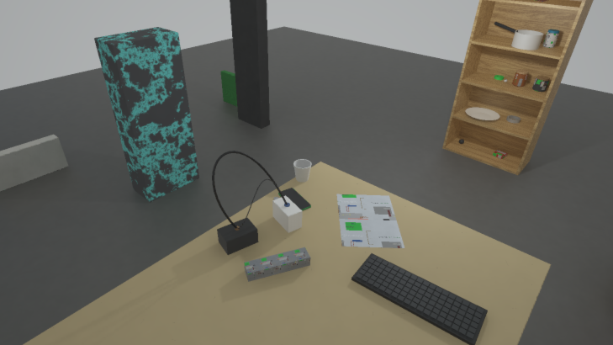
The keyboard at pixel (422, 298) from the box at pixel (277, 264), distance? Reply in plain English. Around 1.4 feet, point to point.
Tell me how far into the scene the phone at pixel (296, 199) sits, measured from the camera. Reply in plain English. Somewhere near 4.9 feet.
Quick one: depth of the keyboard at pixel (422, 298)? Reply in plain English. Around 3.6 feet.
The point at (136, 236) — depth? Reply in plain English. Close to 7.3 feet.
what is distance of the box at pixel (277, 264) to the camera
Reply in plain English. That's 3.8 feet.
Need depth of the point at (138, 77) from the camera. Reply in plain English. Around 6.9 feet.
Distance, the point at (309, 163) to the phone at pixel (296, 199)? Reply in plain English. Close to 0.6 feet.
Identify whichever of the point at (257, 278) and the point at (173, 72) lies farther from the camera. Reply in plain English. That would be the point at (173, 72).
